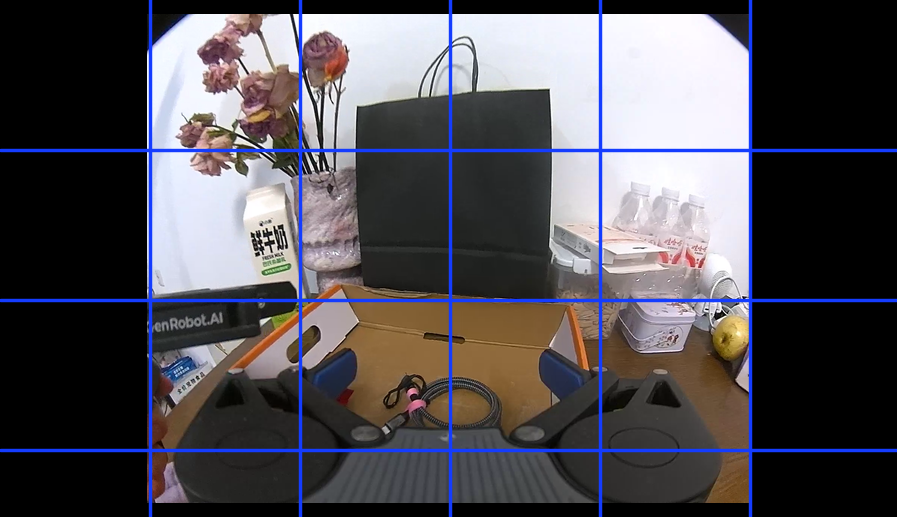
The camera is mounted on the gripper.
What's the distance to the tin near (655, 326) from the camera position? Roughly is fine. approximately 301 millimetres
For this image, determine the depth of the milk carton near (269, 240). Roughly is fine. approximately 350 millimetres
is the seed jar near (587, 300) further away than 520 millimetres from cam nope
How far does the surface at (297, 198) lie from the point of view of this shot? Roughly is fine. approximately 350 millimetres
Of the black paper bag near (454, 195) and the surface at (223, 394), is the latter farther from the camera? nope
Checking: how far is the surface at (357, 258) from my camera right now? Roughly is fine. approximately 389 millimetres
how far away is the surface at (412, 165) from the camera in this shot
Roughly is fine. approximately 320 millimetres
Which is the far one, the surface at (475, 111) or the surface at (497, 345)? the surface at (497, 345)
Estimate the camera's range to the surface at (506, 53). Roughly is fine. approximately 314 millimetres
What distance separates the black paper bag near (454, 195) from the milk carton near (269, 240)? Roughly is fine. approximately 277 millimetres
